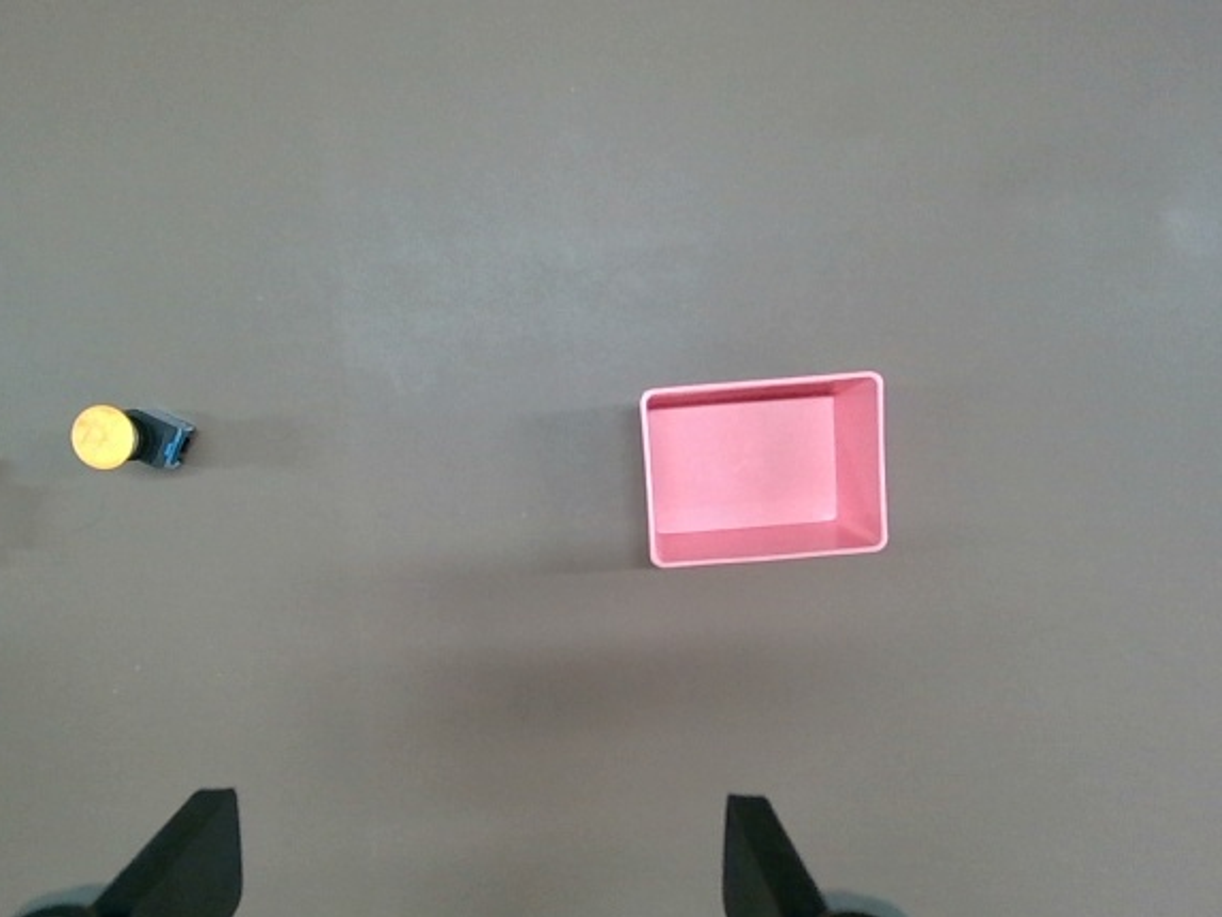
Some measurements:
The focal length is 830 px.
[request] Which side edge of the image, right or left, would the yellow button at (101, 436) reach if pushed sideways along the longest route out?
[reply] right
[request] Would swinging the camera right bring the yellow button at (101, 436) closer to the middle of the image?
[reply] no
